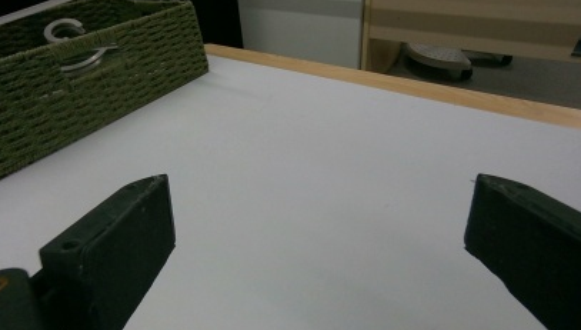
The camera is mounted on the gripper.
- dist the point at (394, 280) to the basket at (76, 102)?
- I get 0.443 m.
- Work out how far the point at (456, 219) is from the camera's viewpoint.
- Depth: 0.277 m.
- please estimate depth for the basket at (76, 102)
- About 0.413 m from the camera.
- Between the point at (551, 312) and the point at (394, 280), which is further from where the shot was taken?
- Probably the point at (394, 280).
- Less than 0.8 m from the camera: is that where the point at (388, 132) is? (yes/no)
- yes
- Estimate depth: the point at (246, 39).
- I'd say 1.753 m.
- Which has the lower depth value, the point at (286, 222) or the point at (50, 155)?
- The closer one is the point at (286, 222).
